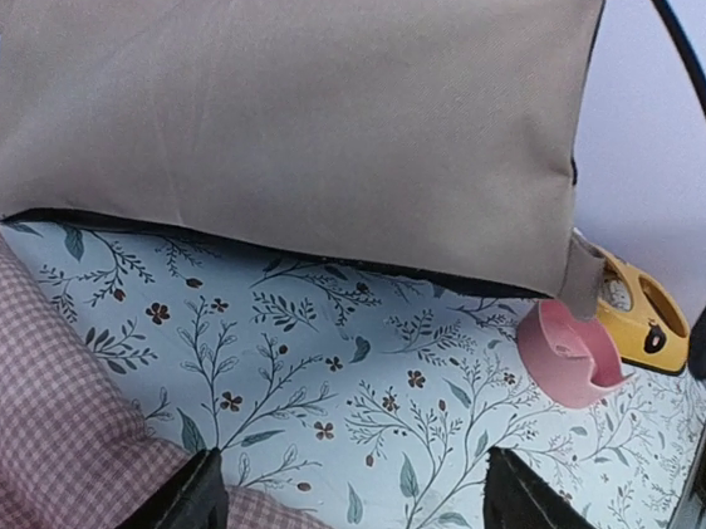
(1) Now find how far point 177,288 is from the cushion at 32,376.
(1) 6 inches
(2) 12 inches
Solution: 1
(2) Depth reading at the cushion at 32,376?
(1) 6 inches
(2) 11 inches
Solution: 1
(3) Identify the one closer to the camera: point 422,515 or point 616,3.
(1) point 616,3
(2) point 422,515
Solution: 2
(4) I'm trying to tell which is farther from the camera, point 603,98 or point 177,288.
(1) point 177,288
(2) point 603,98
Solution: 2
